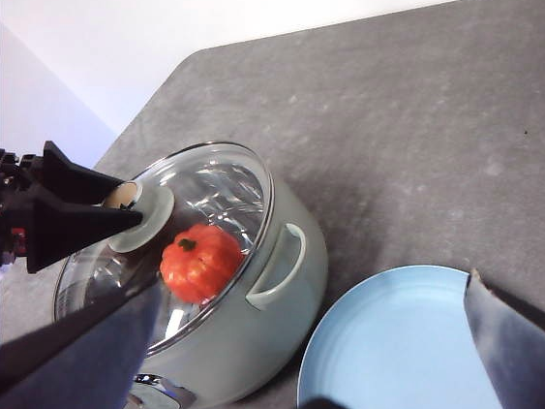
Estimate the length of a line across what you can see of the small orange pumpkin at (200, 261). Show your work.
Actual span: about 7.8 cm
Opposite edges: (173, 294), (225, 232)
Apparent span = sqrt((225 - 173)^2 + (294 - 232)^2) = 81 px
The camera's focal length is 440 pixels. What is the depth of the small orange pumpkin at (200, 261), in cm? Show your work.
Depth = focal length * actual span / apparent span = 440 * 7.8 / 81 = 42.4 cm
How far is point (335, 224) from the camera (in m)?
0.506
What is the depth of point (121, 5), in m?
1.004
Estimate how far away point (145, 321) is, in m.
0.105
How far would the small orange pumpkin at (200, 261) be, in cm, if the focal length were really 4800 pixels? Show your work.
Depth = focal length * actual span / apparent span = 4800 * 7.8 / 81 = 462.2 cm
